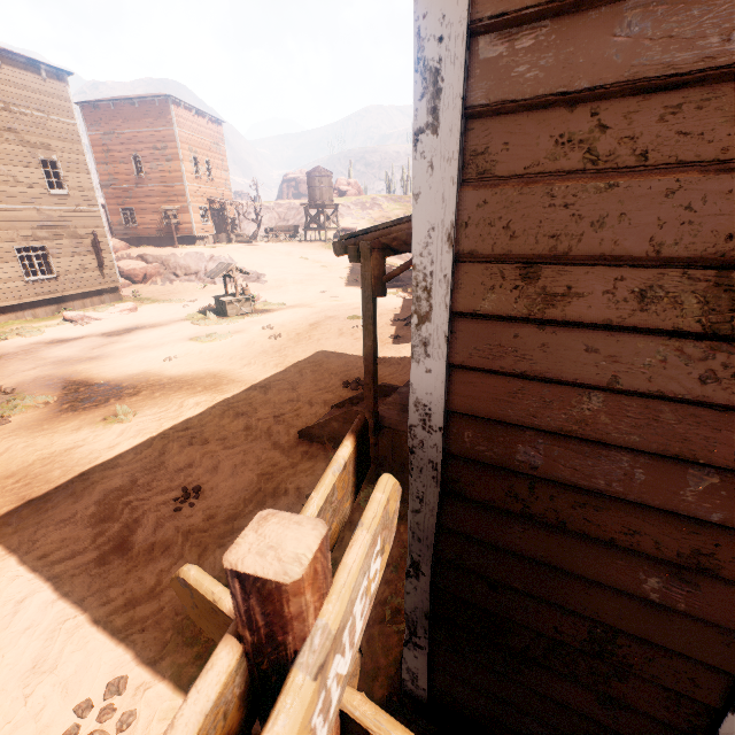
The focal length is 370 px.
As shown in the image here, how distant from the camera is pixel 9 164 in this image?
16.2 m

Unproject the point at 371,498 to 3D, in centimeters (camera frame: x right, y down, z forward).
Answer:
(1, 37, 104)

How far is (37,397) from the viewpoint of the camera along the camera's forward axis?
8977 millimetres

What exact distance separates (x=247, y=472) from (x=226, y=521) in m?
1.09

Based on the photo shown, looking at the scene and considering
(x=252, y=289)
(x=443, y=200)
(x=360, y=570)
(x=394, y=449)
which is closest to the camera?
(x=360, y=570)

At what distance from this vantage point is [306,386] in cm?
951

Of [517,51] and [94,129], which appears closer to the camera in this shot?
[517,51]

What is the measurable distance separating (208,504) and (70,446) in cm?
379

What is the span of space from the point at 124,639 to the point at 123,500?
2.41 metres

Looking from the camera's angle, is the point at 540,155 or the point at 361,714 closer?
the point at 361,714

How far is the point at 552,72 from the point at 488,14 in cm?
26

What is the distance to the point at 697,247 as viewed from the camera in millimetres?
1030

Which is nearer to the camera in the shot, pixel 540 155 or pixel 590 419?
pixel 540 155

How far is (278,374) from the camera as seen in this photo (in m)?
10.3

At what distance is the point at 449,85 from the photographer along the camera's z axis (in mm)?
1165

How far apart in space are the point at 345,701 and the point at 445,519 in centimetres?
97

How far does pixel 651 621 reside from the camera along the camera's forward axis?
1473mm

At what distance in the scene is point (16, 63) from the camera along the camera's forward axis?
16.1 meters

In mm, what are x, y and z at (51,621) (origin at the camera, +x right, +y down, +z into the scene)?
(-3397, 2731, 3945)

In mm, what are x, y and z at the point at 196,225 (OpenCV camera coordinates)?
(-15082, -12543, 32500)

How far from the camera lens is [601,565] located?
149cm

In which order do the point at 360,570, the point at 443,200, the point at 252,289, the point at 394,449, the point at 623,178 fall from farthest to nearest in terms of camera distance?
the point at 252,289, the point at 394,449, the point at 443,200, the point at 623,178, the point at 360,570

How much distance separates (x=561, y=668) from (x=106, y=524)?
5866 mm
